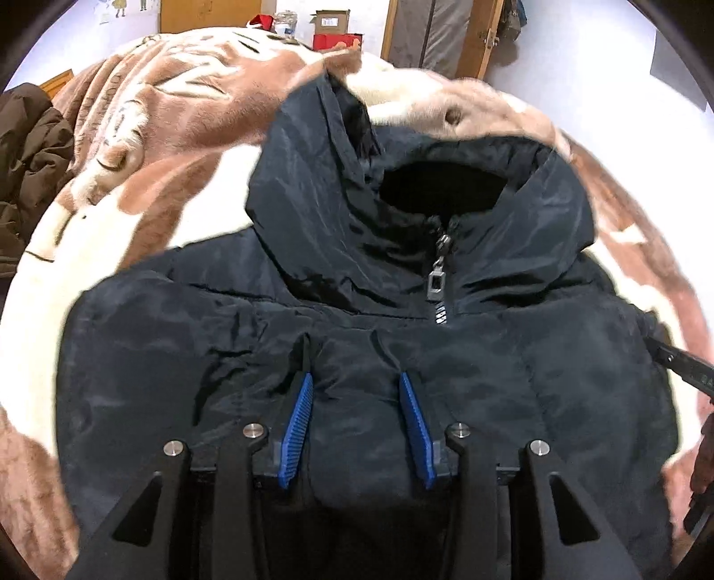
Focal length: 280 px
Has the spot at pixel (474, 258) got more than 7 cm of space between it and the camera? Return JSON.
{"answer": true}

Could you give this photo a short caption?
Grippers over a black jacket on a bed

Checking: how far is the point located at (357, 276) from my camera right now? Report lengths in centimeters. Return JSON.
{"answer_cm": 15.4}

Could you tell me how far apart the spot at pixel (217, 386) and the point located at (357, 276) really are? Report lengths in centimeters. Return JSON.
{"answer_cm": 9.4}

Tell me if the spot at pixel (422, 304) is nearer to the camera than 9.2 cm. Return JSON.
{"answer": false}

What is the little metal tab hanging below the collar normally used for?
Pulling the zipper open or closed

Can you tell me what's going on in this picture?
Black gripper fingers with blue pads are touching a black zip-up jacket spread out on a brown and cream patterned blanket, with another gripper visible at the right edge.

